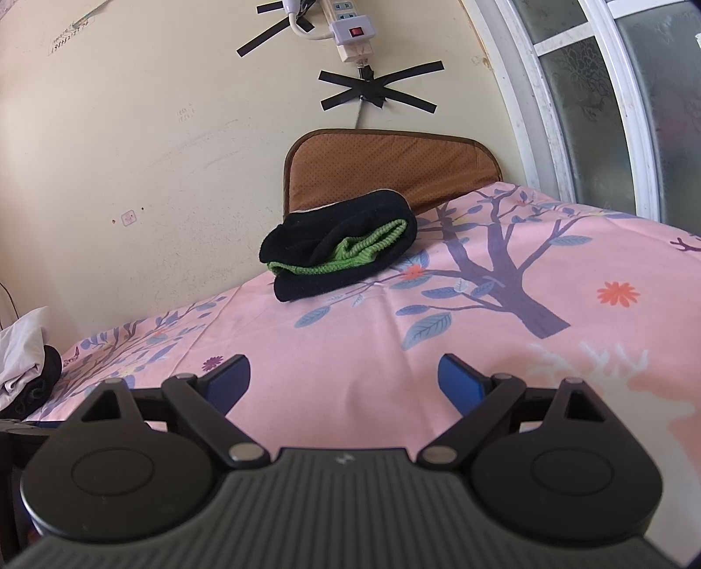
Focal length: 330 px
how far away is the point at (x=379, y=244) from the camera in this shot
I need it in centimetres. Number only. Answer: 34.3
Could you estimate how far the point at (x=205, y=103) is from the camera? I need it in centimetres. Number only. Answer: 46.4
what's the real distance the point at (x=336, y=408) to the point at (x=207, y=273)
I need it in centimetres. Number only. Answer: 44.9
Quick one: depth of the point at (x=207, y=273)? I need it in centimetres. Number only. Answer: 56.2
Determine whether the point at (x=157, y=272) is positioned farther from the camera than the point at (x=336, y=408). (yes/no) Answer: yes
